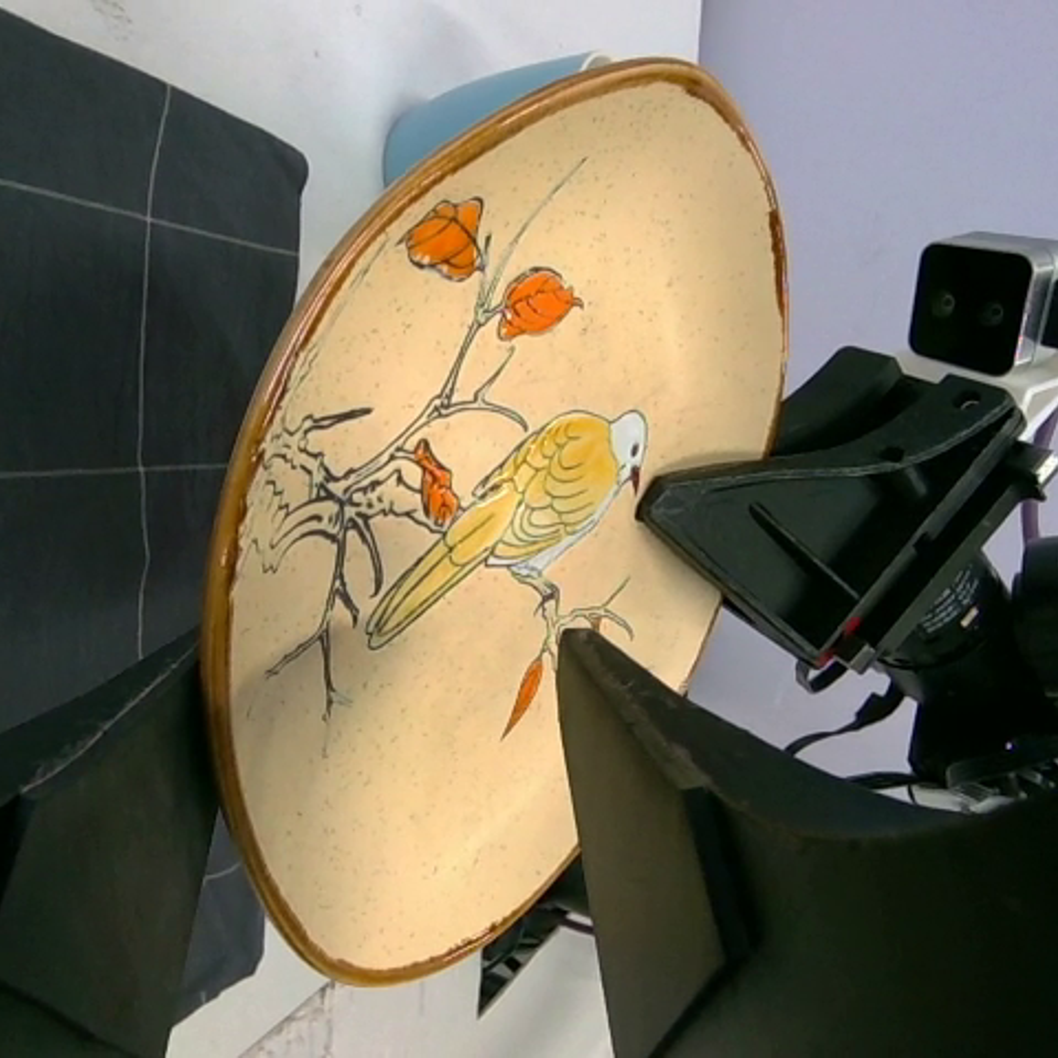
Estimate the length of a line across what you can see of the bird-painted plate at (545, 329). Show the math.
Actual size: about 17.8 cm
Edges: (339, 978), (617, 65)
Size in pixels = sqrt((617 - 339)^2 + (978 - 65)^2) = 954 px
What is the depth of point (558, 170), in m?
0.161
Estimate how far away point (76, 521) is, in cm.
29.1
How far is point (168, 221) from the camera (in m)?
0.308
